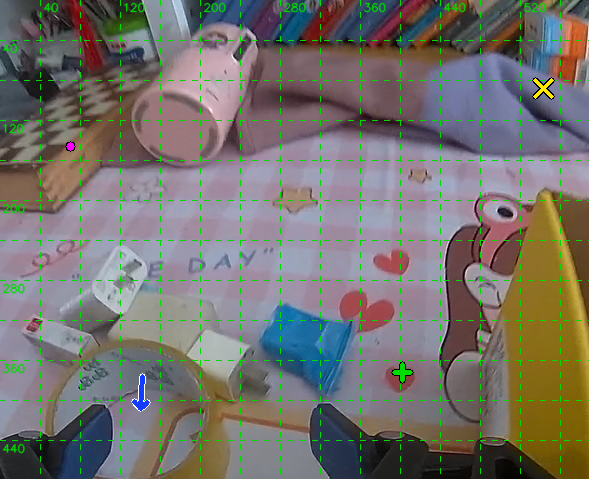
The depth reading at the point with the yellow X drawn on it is 40.6 cm.
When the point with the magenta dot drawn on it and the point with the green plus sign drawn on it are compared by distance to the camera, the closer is the point with the green plus sign drawn on it.
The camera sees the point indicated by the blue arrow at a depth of 23.9 cm.
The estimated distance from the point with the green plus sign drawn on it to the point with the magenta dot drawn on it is 35.7 cm.
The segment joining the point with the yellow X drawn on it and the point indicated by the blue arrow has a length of 46.0 cm.
